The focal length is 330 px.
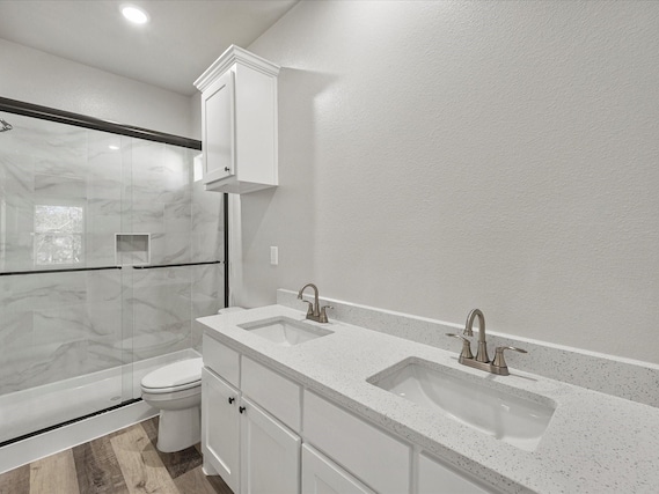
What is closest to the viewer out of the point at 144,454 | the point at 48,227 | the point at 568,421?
the point at 568,421

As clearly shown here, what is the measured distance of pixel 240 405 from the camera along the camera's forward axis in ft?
4.43

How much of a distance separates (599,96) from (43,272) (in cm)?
309

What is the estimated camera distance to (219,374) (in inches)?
59.9

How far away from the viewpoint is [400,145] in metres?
1.44

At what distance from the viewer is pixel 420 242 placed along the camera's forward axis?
4.51 ft

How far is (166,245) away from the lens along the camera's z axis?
2.63 meters

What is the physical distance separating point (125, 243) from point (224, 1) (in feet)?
5.94

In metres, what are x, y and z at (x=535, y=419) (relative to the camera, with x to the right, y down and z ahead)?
(0.57, 0.48, 0.94)

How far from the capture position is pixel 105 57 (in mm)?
2411

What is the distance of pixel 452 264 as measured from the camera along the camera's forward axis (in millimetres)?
1284

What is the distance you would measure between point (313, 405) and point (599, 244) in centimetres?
97

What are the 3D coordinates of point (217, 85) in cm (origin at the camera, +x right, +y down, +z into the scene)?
(-69, -99, 197)

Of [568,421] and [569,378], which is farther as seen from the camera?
[569,378]

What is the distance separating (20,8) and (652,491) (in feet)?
10.9

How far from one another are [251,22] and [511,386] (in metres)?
2.41

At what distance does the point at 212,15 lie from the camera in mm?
2014

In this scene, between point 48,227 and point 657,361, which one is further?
point 48,227

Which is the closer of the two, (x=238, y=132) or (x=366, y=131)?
(x=366, y=131)

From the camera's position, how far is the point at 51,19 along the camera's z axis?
197 centimetres

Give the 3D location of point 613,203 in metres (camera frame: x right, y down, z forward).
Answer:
(0.80, -0.12, 0.96)

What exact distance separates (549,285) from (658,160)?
0.42m

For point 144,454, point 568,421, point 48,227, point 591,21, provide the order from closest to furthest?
point 568,421, point 591,21, point 144,454, point 48,227
